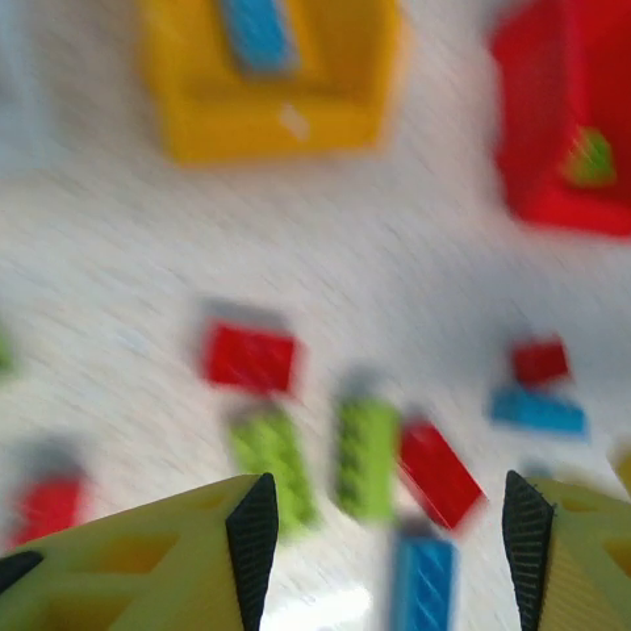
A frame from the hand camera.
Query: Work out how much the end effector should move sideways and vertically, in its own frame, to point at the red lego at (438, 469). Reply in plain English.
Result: Shift 2.8 cm right and 14.7 cm down.
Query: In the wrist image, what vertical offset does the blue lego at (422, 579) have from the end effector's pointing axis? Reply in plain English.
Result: It's 19.5 cm down.
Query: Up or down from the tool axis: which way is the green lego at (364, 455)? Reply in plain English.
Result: It's down.
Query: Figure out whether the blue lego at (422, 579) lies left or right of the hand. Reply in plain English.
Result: Hmm, right.
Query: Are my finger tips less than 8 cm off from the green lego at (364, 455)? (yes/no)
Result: no
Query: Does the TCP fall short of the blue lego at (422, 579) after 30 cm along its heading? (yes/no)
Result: no
